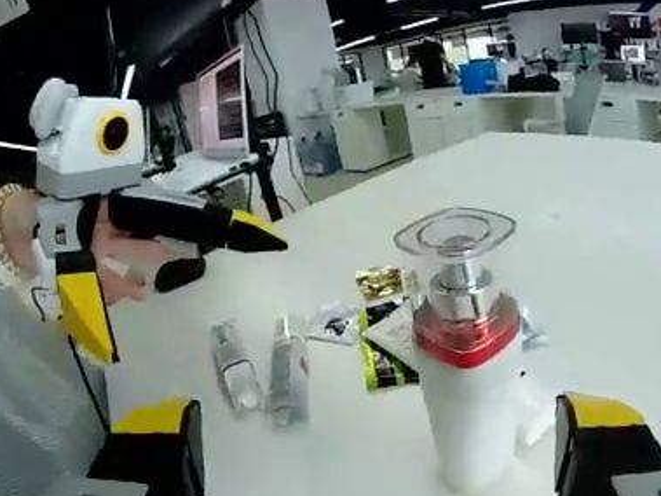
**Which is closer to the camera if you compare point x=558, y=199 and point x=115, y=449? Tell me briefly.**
Point x=115, y=449 is closest.

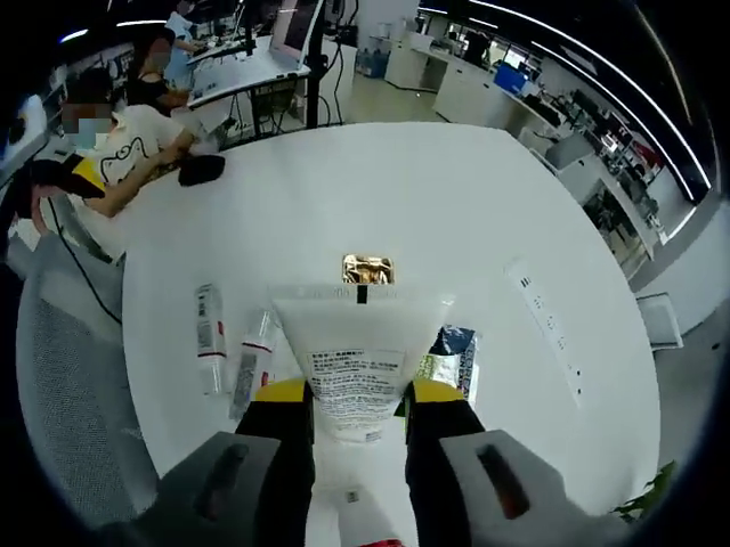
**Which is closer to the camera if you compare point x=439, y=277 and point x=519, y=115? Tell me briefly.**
Point x=439, y=277 is closest.

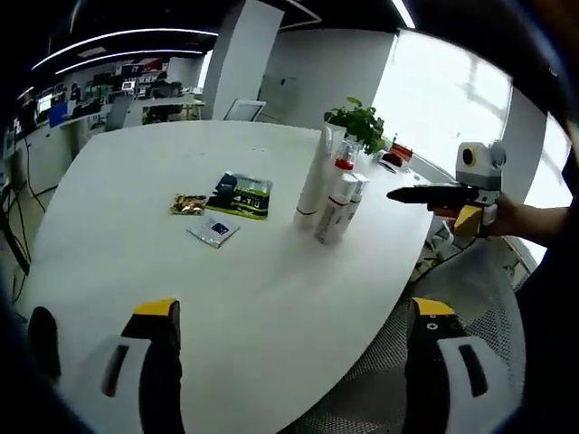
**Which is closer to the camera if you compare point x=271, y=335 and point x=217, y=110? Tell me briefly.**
Point x=271, y=335 is closest.

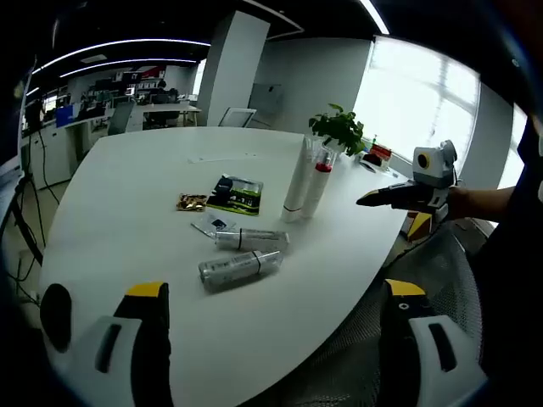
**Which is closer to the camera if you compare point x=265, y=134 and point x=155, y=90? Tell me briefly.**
Point x=265, y=134 is closest.

